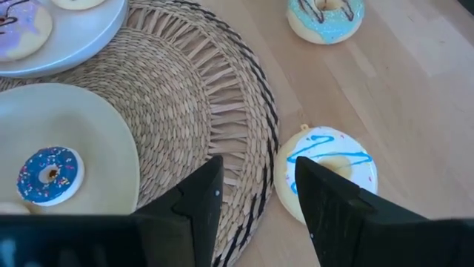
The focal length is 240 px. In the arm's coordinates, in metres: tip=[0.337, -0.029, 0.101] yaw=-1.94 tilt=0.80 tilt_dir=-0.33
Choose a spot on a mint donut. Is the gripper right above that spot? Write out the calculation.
Mint donut: at (325, 15)
Going straight down, the gripper lands at: (254, 208)
Gap right in the image ≈ 0.078 m
Gap up in the image ≈ 0.190 m
Image right, in the arm's axes = (cos(yaw), sin(yaw)) = (cos(-1.94), sin(-1.94)) = (-0.361, -0.933)
Image up, in the arm's axes = (-sin(yaw), cos(yaw)) = (0.933, -0.361)
Move = gap right × image right + gap up × image up = 0.078 × (-0.361, -0.933) + 0.190 × (0.933, -0.361) = (0.149, -0.141) m
New position = tip + move = (0.337, -0.029) + (0.149, -0.141) = (0.486, -0.170) m
Length of the move = √(0.149² + (-0.141)²) = 0.205 m
Lined up (within 0.02 m)? 0.205 ≥ 0.02, so no
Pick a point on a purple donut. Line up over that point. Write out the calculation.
Purple donut: at (18, 30)
Going straight down, the gripper lands at: (254, 208)
Gap right in the image ≈ -0.237 m
Gap up in the image ≈ 0.167 m
Image right, in the arm's axes = (cos(yaw), sin(yaw)) = (cos(-1.94), sin(-1.94)) = (-0.361, -0.933)
Image up, in the arm's axes = (-sin(yaw), cos(yaw)) = (0.933, -0.361)
Move = gap right × image right + gap up × image up = -0.237 × (-0.361, -0.933) + 0.167 × (0.933, -0.361) = (0.241, 0.161) m
New position = tip + move = (0.337, -0.029) + (0.241, 0.161) = (0.578, 0.132) m
Length of the move = √(0.241² + 0.161²) = 0.290 m
Lined up already (within 0.02 m)? 0.290 ≥ 0.02, so no
